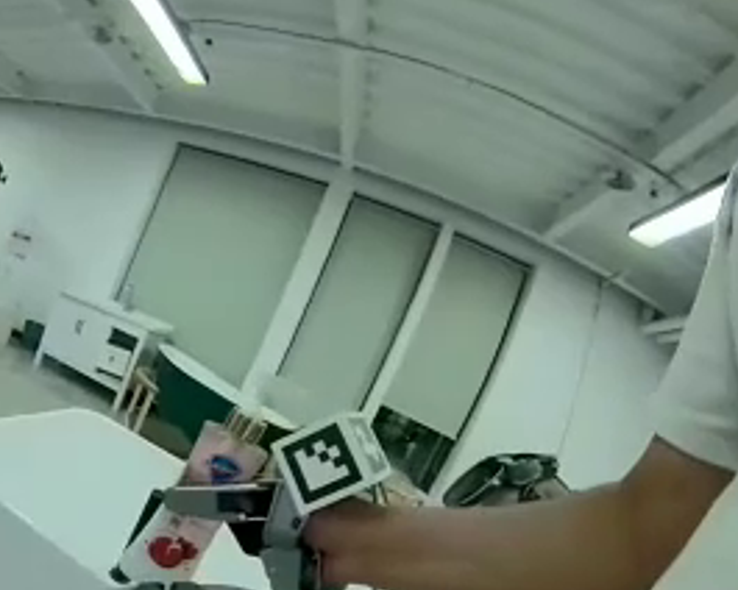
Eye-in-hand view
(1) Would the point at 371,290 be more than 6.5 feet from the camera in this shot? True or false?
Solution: True.
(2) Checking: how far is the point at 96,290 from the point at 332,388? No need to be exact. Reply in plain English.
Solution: The point at 96,290 and the point at 332,388 sit about 8 feet from each other.
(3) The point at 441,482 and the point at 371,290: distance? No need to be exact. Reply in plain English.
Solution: A string stretched from the point at 441,482 to the point at 371,290 would measure 6 feet.
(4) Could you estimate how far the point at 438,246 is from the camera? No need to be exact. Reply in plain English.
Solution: From where the picture was taken, the point at 438,246 is about 13 feet away.
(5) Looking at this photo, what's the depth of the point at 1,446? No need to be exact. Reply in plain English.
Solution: The camera sees the point at 1,446 at a depth of 2 feet.
